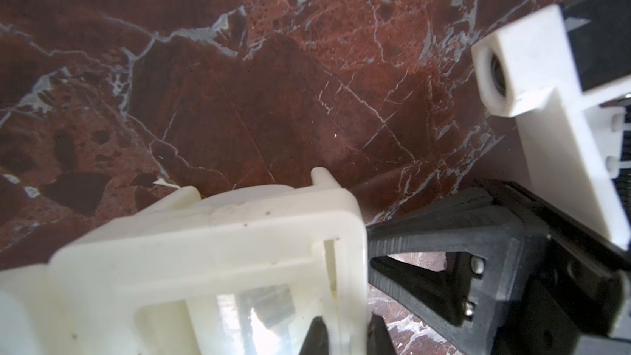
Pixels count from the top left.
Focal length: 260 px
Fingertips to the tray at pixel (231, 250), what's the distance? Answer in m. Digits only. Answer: 0.051
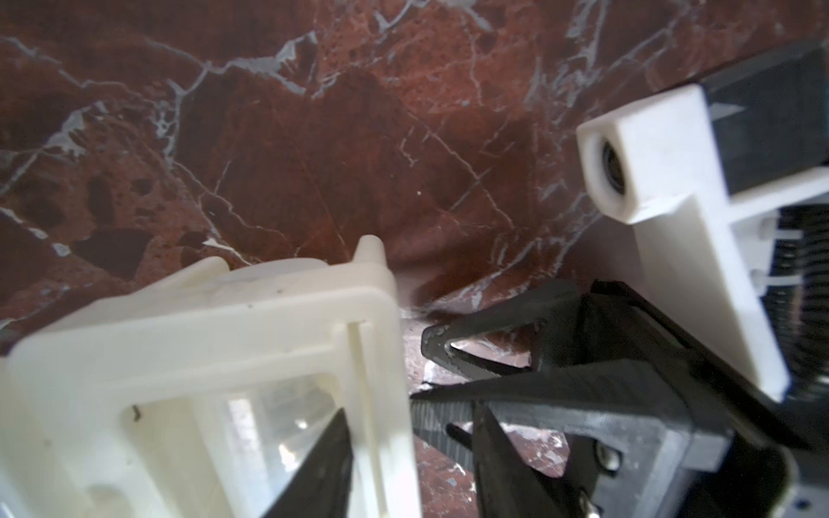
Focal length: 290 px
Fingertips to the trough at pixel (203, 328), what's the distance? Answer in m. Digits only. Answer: 0.066
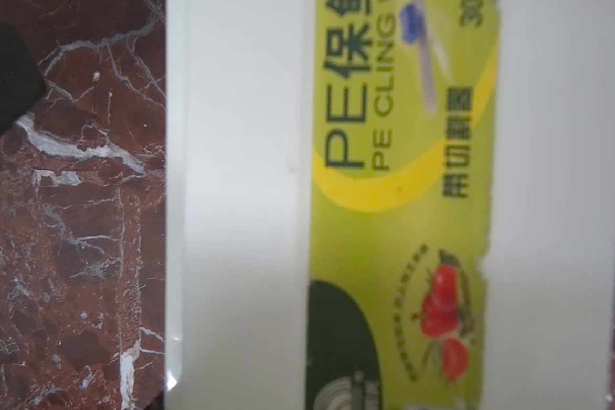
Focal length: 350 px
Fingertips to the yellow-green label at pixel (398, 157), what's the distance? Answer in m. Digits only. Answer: 0.067
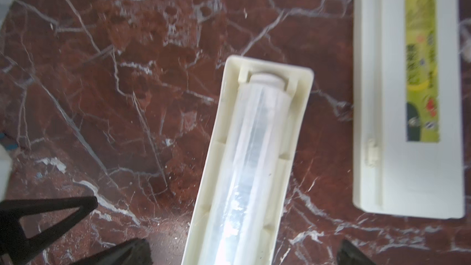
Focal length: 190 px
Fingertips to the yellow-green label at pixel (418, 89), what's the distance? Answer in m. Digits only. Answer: 0.239
